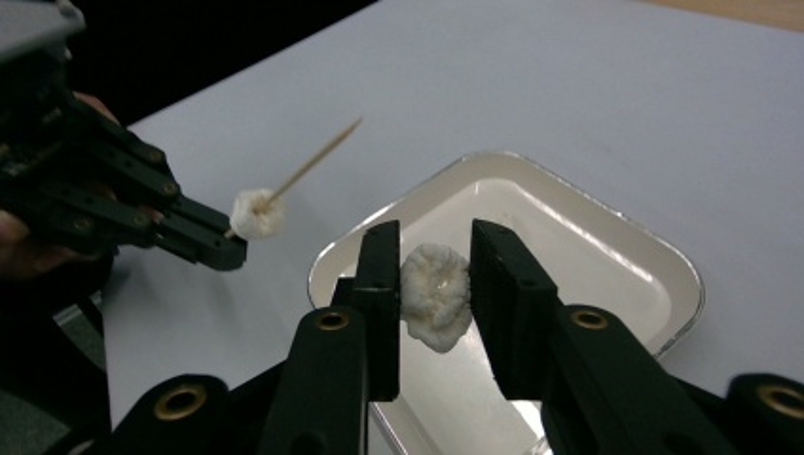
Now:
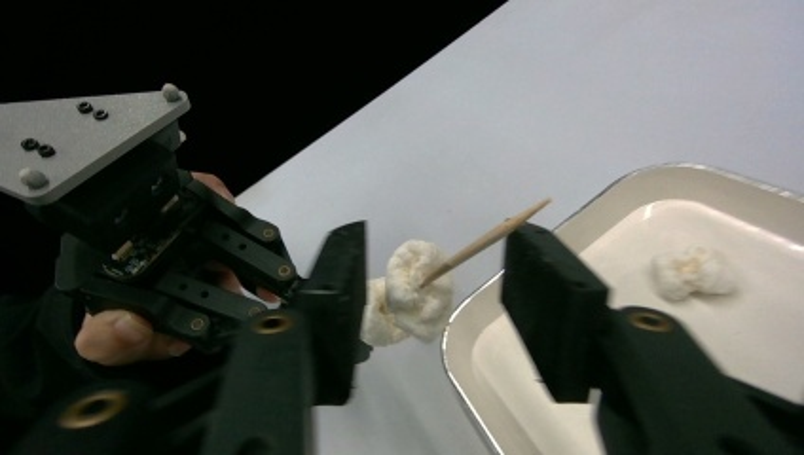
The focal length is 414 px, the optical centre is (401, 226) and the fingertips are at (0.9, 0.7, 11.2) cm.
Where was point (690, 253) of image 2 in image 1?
[502, 220]
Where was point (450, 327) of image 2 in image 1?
[317, 264]
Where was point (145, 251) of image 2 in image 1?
[23, 155]
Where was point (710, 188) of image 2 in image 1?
[520, 172]
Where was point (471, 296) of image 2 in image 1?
[336, 241]
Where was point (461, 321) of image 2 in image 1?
[326, 261]
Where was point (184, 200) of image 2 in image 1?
[67, 114]
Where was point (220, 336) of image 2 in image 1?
[105, 237]
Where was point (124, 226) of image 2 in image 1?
[6, 126]
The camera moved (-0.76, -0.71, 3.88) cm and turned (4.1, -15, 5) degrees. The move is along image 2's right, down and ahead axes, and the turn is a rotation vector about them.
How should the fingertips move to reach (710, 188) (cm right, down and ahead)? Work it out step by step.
Match in image 1: (520, 172)
Lens distortion: small
With the camera's turn undone = (520, 172) rotated by (-4.1, 15, -5) degrees = (644, 181)
Disparity in x = 644 - 710 = -66 px
Pixels from centre = 644 - 401 = 243 px
Depth = (focal length * move right - pixels from centre * move ahead) / disparity = (414 * (-0.76) - 243 * 3.88) / (-66) = (-314.64 - 942.84) / (-66) = -1257.48 / (-66) = 19.1 cm
Right of the camera ≈ 14.4 cm
Down from the camera ≈ -1.8 cm
Offset = (right, down, depth) - fingertips = (14.4, -1.8, 19.1) - (0.9, 0.7, 11.2) = (13.5, -2.5, 7.9) cm
Between the fingers? no
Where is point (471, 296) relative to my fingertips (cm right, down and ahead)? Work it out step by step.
Match in image 1: (336, 241)
Lens distortion: small
With the camera's turn undone = (336, 241) rotated by (-4.1, 15, -5) degrees = (448, 272)
Disparity in y = 272 - 296 = -24 px
Pixels from centre = 272 - 226 = 46 px
Depth = (focal length * move down - pixels from centre * move ahead) / disparity = (414 * (-0.71) - 46 * 3.88) / (-24) = (-293.94 - 178.48) / (-24) = -472.42 / (-24) = 19.7 cm
Right of the camera = (x - centre x) * depth / focal length = (471 - 401) * 19.7 / 414 = 3.3 cm
Down from the camera = (y - centre y) * depth / focal length = (296 - 226) * 19.7 / 414 = 3.3 cm
Offset = (right, down, depth) - fingertips = (3.3, 3.3, 19.7) - (0.9, 0.7, 11.2) = (2.4, 2.6, 8.5) cm
Between the fingers? no
